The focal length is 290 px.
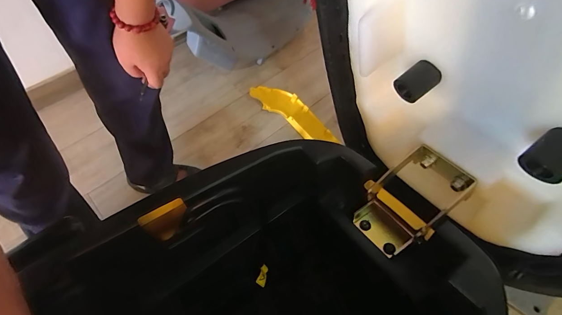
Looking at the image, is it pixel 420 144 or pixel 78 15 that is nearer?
pixel 420 144

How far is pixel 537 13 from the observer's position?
15.8 centimetres

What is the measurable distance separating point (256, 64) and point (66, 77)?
715 millimetres

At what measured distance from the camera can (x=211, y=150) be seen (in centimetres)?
92.7

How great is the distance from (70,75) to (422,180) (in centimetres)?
124.4

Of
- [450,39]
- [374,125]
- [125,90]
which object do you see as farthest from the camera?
[125,90]

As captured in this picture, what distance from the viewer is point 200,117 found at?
3.588 feet

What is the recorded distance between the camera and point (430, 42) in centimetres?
23.5

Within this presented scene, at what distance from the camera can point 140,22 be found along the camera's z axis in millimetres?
412

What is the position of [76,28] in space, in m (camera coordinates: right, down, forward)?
(-0.297, -0.189, 0.411)

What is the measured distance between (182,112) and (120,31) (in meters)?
0.688

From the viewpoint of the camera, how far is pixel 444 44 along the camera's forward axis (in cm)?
22.7

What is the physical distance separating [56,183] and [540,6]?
2.195 ft

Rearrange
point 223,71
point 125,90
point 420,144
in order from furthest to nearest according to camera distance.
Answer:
point 223,71 > point 125,90 > point 420,144

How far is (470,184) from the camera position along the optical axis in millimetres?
259

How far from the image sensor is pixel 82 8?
38.6 cm

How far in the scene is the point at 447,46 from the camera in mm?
226

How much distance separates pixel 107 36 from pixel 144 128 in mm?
228

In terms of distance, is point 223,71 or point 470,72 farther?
point 223,71

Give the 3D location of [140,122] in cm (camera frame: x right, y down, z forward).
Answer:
(-30.2, -7.5, 61.4)

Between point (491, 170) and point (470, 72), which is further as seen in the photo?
point (491, 170)

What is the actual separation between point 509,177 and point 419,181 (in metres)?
0.070

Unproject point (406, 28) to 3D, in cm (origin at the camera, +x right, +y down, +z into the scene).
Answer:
(9.9, -10.3, 24.1)
